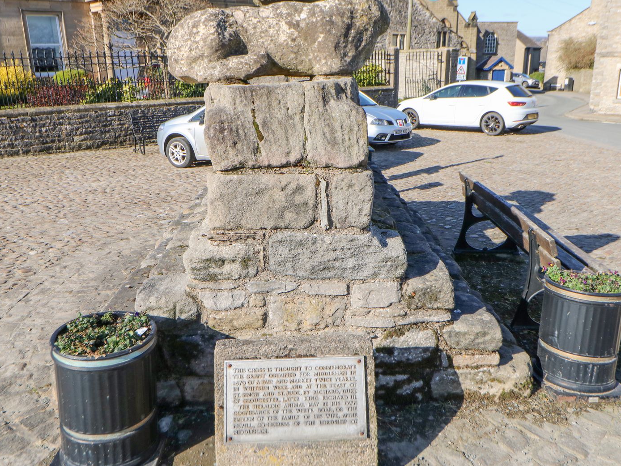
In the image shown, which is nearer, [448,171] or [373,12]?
[373,12]

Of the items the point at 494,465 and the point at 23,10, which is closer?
the point at 494,465

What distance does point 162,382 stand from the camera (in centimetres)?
325

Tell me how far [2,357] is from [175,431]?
5.34 ft

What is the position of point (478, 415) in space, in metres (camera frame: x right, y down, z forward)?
(0.98, 1.06, 3.20)

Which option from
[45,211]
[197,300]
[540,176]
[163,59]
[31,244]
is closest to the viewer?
[197,300]

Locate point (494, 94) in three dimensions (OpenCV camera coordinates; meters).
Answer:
(5.14, -3.87, 15.21)

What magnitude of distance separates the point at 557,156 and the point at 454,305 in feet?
32.8

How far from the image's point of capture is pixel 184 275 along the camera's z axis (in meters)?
3.39

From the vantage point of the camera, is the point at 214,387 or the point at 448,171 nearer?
the point at 214,387

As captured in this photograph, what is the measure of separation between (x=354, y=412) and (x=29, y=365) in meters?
2.41

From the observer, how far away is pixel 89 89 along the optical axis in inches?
540

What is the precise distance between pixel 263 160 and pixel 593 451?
236 cm

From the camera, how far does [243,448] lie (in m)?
2.66

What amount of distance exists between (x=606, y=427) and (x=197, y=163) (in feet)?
32.4

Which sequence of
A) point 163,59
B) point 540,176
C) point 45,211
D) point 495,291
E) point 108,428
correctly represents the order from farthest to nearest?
1. point 163,59
2. point 540,176
3. point 45,211
4. point 495,291
5. point 108,428

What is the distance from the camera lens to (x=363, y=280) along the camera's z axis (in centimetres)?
326

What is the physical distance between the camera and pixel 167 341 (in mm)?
3209

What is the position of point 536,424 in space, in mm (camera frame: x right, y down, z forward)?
(1283, 1085, 3113)

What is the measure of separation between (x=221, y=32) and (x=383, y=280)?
66.9 inches

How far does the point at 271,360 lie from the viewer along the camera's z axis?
274 centimetres

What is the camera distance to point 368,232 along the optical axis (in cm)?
322

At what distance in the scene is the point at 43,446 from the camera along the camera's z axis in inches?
118
